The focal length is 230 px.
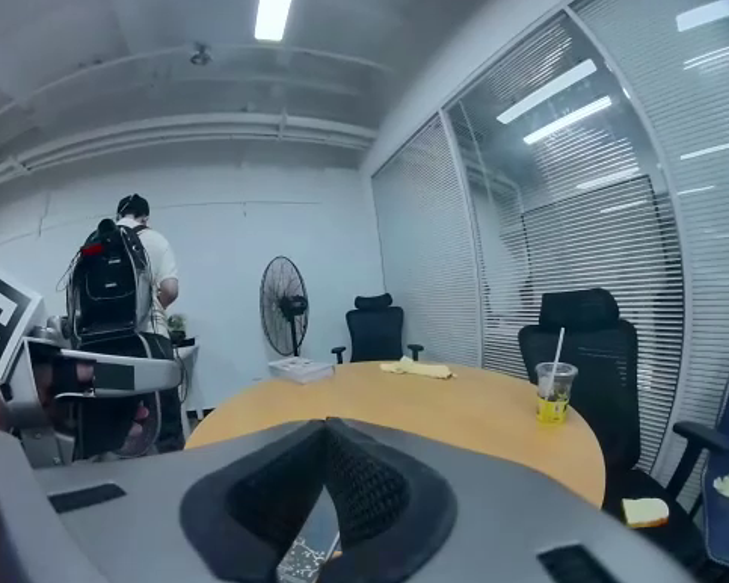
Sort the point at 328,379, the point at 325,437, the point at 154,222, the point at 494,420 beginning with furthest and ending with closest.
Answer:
the point at 154,222 → the point at 328,379 → the point at 494,420 → the point at 325,437

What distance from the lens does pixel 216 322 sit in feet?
5.977

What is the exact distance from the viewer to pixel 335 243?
2.375 m

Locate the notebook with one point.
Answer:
(298,568)

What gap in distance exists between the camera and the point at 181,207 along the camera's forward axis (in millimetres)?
1732

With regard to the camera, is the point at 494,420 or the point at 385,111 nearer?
the point at 494,420

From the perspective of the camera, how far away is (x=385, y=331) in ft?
6.319

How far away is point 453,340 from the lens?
1.549 m

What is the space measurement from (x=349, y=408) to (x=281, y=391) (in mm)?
271

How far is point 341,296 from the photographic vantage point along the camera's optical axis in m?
2.338

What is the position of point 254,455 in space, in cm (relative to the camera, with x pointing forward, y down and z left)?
(6.2, 5.8, 3.7)

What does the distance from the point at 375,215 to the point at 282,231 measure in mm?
982

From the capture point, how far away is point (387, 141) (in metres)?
2.058

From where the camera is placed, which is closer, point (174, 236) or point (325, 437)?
point (325, 437)

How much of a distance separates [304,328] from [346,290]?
656 millimetres

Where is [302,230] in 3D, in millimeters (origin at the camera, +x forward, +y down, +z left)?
(2253, -641, 628)

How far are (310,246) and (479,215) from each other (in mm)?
1568

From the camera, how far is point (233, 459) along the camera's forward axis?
5.7cm
